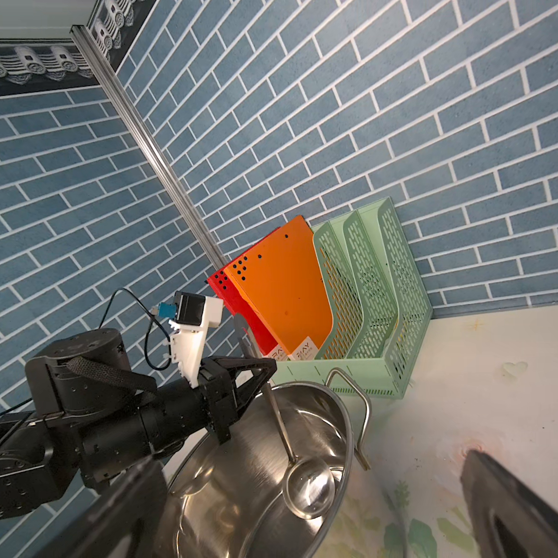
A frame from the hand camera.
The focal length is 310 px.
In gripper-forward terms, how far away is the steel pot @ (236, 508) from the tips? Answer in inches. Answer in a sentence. The approach depth from the fingertips to the steel pot @ (236, 508) is about 8 inches.
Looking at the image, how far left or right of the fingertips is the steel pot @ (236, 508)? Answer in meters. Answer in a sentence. Lining my fingers up with the steel pot @ (236, 508) takes a sideways move of 0.10 meters left.
